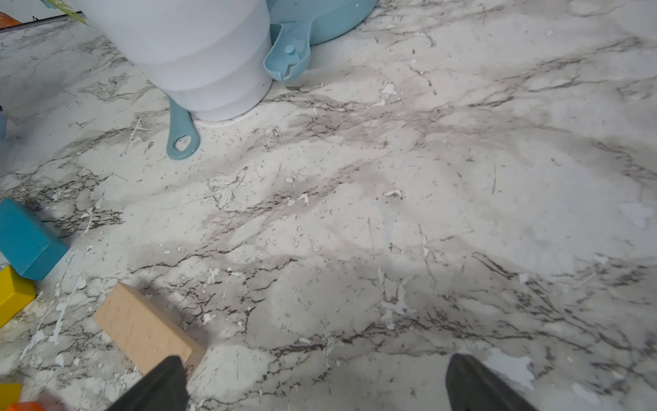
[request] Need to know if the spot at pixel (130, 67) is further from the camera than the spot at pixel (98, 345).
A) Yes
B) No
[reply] A)
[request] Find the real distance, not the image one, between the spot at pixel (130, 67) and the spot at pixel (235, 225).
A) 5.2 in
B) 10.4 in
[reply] B)
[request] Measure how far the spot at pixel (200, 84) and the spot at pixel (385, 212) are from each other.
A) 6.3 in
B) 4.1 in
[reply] A)
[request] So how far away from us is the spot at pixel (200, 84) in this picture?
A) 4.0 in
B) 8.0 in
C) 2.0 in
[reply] B)
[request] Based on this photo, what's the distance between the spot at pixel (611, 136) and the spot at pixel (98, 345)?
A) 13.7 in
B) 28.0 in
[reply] A)
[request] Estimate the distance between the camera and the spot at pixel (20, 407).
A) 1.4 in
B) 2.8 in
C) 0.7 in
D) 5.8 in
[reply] D)
